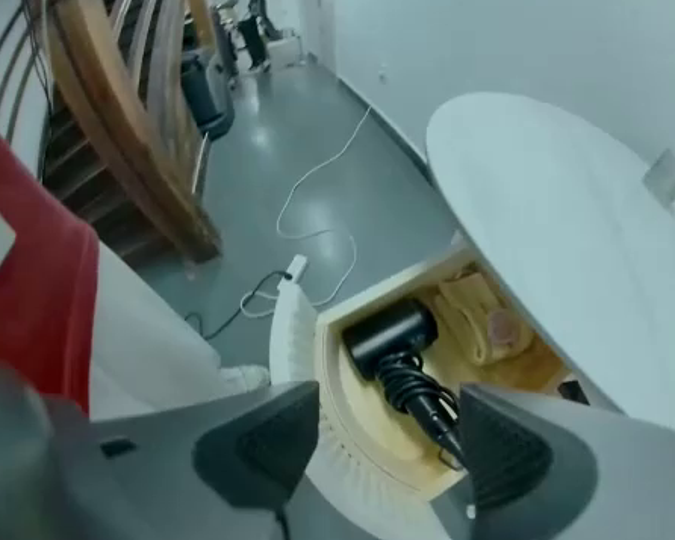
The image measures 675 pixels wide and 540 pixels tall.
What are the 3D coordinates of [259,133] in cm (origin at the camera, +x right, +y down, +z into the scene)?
(-54.8, -90.1, 140.9)

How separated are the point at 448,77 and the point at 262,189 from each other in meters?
1.058

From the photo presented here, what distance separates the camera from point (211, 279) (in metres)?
1.003

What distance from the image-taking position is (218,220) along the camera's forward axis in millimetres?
1109

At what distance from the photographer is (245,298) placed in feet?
3.105

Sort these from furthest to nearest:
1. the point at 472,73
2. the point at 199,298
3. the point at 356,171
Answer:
the point at 356,171, the point at 199,298, the point at 472,73

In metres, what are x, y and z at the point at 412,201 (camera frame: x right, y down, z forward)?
(0.384, -0.361, 1.122)

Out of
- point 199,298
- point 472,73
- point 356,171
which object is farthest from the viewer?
point 356,171

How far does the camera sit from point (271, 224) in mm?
1081

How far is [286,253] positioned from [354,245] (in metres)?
0.302

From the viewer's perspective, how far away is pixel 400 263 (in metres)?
0.971

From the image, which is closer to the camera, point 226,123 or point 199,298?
point 199,298

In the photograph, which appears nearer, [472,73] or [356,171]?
[472,73]

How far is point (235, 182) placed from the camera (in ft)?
3.973

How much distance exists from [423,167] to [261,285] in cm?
107.2

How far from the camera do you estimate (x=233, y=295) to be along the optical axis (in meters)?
0.960

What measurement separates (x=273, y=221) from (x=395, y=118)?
3.508ft

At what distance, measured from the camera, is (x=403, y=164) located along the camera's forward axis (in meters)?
1.257

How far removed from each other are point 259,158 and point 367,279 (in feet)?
3.222

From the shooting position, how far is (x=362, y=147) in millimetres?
1332

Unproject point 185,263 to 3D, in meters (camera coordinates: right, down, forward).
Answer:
(-0.737, -0.029, 1.044)

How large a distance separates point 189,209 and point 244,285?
1.257 feet
